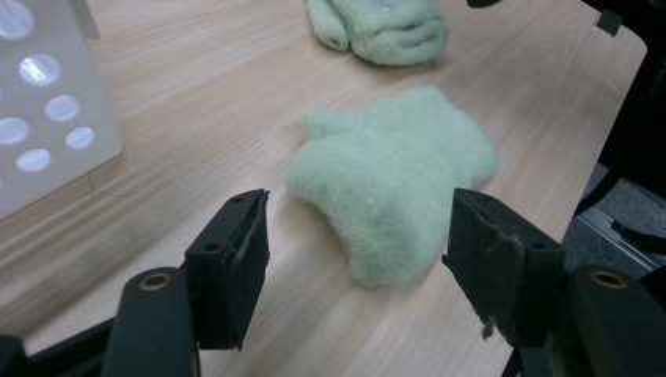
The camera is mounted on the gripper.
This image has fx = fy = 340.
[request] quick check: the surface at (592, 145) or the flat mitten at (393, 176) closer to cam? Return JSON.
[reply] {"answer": "flat mitten at (393, 176)"}
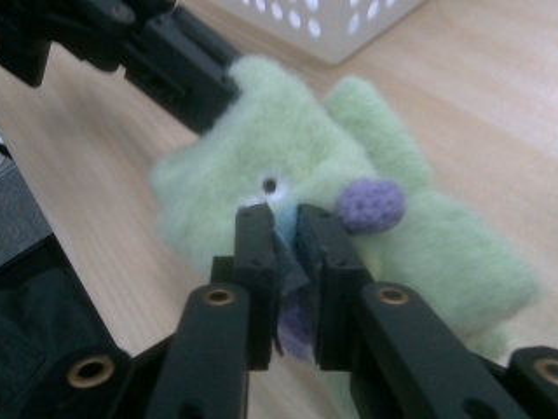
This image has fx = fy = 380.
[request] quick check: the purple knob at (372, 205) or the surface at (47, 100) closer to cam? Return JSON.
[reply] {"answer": "purple knob at (372, 205)"}
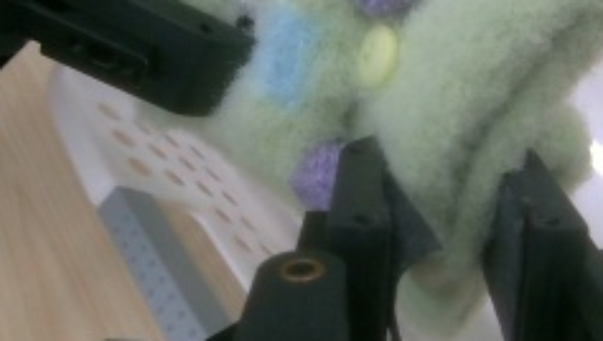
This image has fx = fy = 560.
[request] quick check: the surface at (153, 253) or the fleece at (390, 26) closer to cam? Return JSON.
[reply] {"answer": "fleece at (390, 26)"}
